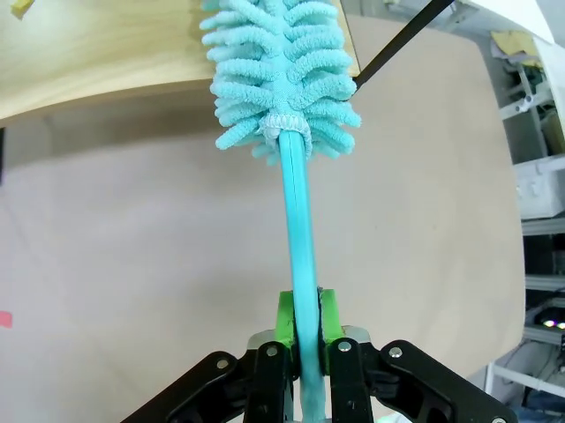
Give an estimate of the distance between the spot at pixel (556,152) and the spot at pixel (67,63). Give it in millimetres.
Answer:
2449
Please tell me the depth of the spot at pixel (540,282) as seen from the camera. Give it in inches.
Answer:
48.6
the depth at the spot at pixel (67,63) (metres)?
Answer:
0.170
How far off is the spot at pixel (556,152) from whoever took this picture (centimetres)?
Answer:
157.3
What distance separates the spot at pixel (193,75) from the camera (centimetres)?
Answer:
19.3
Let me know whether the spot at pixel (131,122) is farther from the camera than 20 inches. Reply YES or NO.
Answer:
NO
